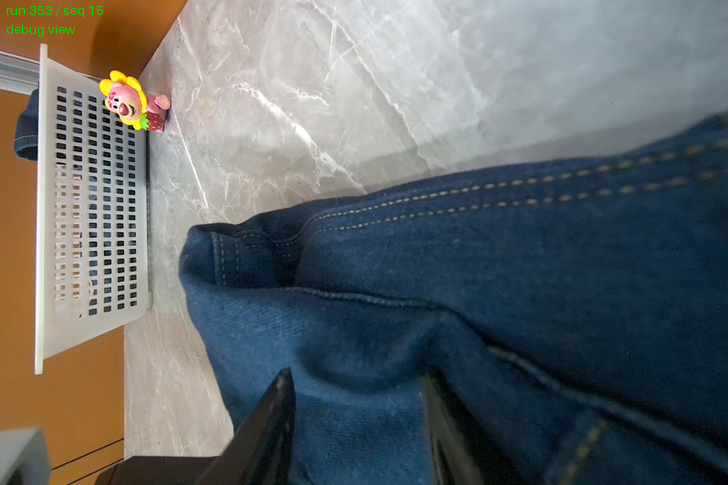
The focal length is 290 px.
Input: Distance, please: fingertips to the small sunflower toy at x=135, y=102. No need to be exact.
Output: Measured from the fingertips, the small sunflower toy at x=135, y=102 is 38 centimetres away.
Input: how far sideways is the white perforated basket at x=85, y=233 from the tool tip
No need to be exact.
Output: Seen from the wrist camera, the white perforated basket at x=85, y=233 is offset from the fingertips by 31 centimetres to the left.
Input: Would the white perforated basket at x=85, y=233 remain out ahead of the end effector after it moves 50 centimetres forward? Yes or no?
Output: no
